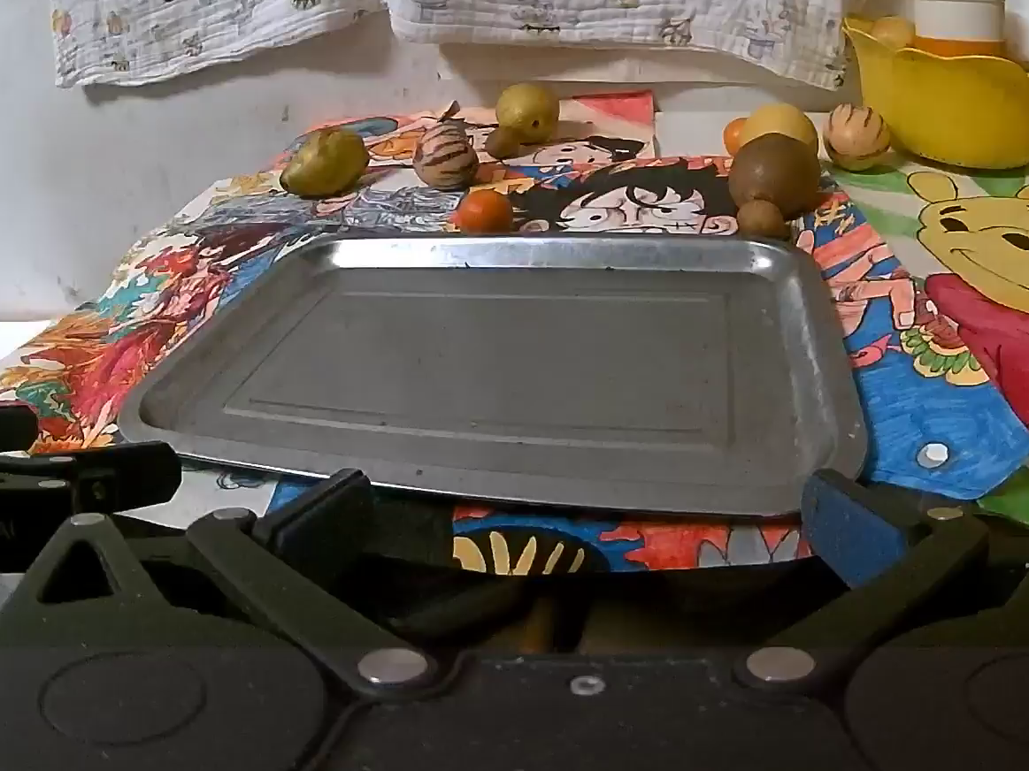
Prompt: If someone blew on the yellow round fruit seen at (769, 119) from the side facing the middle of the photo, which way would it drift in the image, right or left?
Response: right

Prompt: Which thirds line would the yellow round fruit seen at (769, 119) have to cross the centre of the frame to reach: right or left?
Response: left

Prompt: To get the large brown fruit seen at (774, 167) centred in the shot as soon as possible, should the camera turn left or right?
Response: right

